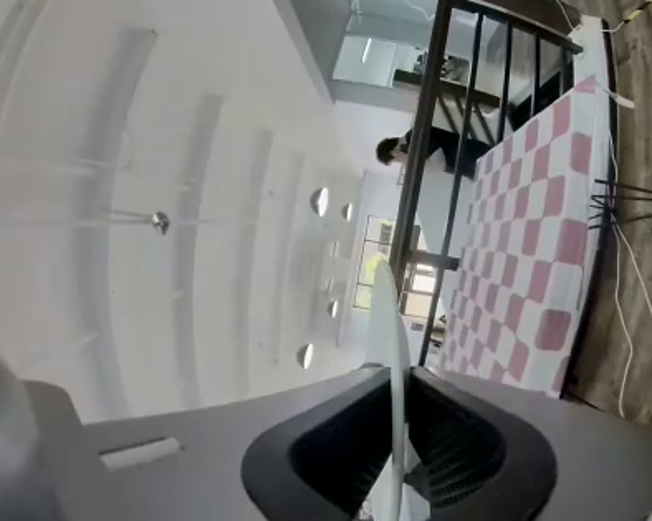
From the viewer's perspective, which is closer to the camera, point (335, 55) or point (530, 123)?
point (530, 123)

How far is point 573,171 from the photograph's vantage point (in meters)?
0.289

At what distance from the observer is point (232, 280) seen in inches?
174.19

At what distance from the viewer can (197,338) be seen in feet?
12.490

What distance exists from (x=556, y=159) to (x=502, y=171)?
27.6cm

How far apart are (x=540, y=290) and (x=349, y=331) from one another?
22.455 ft

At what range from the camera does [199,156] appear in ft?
10.633

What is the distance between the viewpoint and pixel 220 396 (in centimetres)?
440.6

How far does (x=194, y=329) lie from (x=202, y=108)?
3020 mm

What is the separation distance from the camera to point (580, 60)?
0.674 meters

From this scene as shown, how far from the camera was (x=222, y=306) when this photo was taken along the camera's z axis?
4320 mm

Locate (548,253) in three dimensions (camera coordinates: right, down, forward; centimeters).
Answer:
(41.2, -0.6, 34.7)

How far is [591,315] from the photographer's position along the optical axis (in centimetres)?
76.5

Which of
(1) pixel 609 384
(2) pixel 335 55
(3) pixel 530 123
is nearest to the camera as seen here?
(3) pixel 530 123

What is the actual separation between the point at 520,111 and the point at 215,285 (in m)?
4.726

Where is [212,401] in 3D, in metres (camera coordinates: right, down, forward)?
(-2.080, 2.411, 4.205)

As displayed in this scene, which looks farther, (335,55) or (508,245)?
(335,55)
